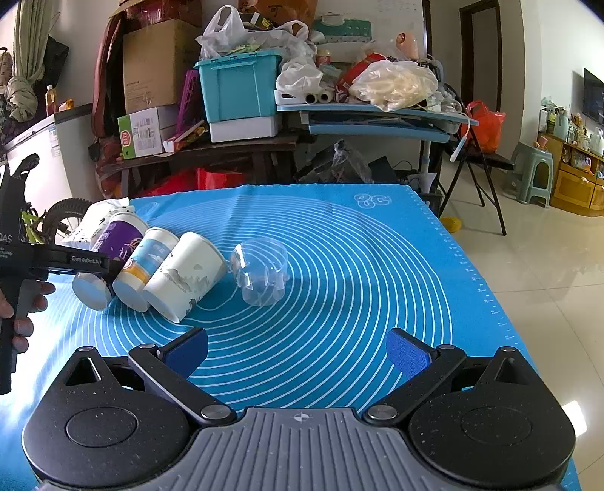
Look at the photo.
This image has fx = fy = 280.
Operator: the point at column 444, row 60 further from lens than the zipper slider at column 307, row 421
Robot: Not in view
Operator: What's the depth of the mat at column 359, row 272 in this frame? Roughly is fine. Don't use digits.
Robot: Three hundred twenty-six millimetres
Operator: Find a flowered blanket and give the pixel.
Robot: Flowered blanket not visible
